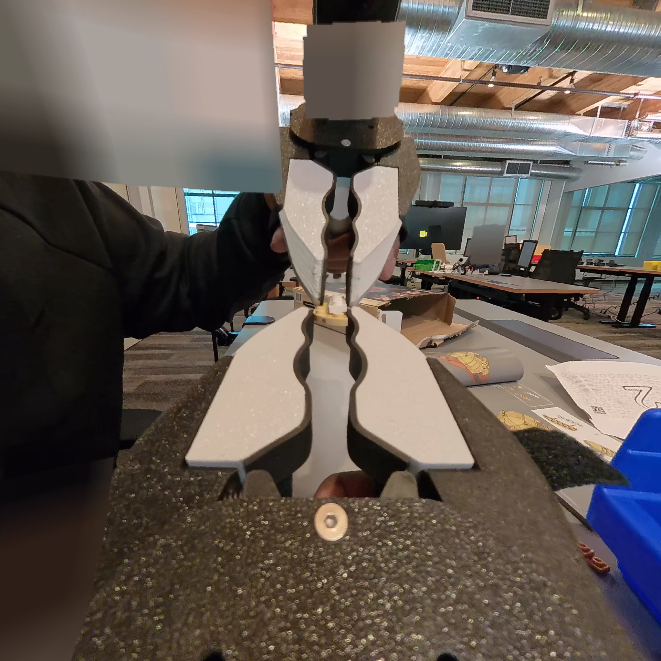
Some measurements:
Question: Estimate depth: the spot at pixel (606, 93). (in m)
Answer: ~3.61 m

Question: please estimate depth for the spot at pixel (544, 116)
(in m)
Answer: ~4.34 m

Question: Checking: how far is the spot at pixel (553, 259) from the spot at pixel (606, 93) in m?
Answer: ~2.75 m

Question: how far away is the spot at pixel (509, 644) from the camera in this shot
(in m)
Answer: ~0.04 m

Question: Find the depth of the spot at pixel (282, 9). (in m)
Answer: ~2.48 m

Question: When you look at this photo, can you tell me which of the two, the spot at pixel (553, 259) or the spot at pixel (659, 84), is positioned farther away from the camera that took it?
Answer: the spot at pixel (659, 84)

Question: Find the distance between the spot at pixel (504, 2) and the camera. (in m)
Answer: ~2.00 m

